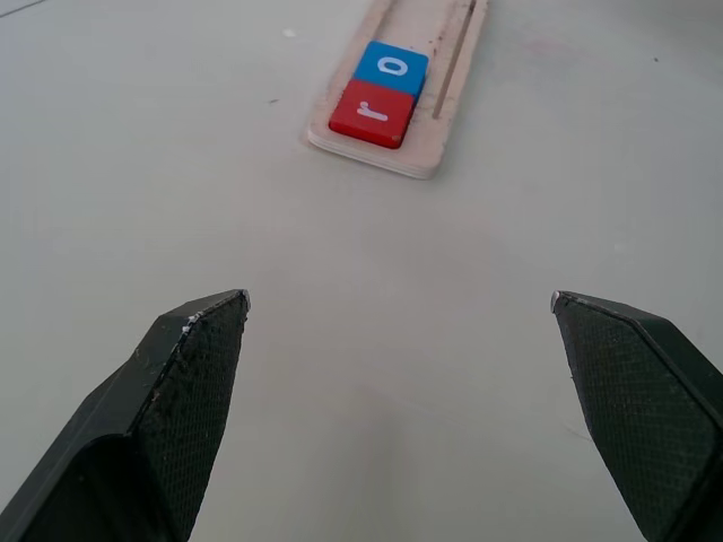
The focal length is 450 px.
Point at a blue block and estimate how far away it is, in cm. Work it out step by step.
Position in the image: (390, 67)
Opposite edges: (362, 58), (424, 78)
Size in pixels = √((424 - 362)² + (78 - 58)²) = 65 px
Physical size ≈ 3.1 cm
Distance from the camera = focal length × physical size / size in pixels = 450 × 3.1 / 65 = 21.5 cm
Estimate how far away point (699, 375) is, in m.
0.063
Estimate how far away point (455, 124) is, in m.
0.206
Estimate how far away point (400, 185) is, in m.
0.185
